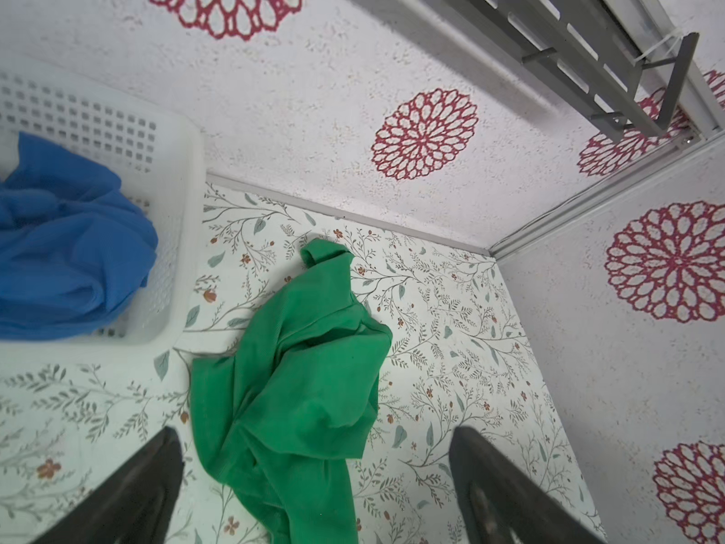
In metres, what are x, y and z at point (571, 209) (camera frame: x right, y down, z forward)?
(0.472, -0.136, 0.774)

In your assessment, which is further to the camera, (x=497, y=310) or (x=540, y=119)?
(x=497, y=310)

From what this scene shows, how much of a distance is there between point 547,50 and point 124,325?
0.499 meters

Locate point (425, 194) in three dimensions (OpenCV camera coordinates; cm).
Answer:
(12.2, -14.9, 64.7)

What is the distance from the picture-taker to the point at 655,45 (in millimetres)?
430

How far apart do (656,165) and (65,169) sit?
3.174 feet

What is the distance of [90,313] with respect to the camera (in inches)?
9.40

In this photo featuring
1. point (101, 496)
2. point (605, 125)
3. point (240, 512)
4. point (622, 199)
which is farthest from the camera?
point (622, 199)

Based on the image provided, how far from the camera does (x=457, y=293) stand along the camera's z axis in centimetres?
68.6

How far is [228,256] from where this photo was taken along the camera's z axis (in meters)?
0.403

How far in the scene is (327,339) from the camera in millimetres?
401

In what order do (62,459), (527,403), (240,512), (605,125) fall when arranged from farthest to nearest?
(527,403) → (605,125) → (240,512) → (62,459)

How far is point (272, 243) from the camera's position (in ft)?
1.494

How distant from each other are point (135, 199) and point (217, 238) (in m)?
0.107

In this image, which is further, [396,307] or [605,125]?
[396,307]

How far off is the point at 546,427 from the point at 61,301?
79.7cm

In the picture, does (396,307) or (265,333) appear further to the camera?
(396,307)

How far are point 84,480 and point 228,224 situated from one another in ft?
0.995

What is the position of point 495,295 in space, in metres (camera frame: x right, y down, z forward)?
(0.309, 0.053, 0.778)

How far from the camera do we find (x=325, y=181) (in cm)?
54.9

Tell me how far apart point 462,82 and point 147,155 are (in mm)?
426

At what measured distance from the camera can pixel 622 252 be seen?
718mm

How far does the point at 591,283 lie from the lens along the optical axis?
29.60 inches
